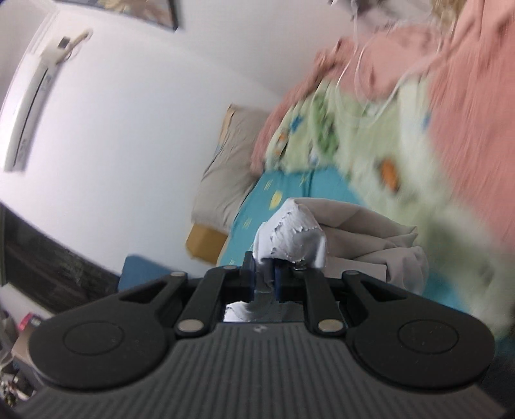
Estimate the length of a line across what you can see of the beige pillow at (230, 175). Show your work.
Physical size ≈ 67.6 cm
Edge pixels: (211, 227), (255, 109)
Apparent size = √((255 − 211)² + (227 − 109)²) = 126 px
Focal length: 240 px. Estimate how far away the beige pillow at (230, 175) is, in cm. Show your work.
Distance = focal length × physical size / apparent size = 240 × 67.6 / 126 = 128.8 cm
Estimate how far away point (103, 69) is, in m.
1.078
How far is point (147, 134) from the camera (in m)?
1.259
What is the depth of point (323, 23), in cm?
54.0
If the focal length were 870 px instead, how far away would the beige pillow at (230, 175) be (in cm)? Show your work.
Distance = focal length × physical size / apparent size = 870 × 67.6 / 126 = 466.8 cm
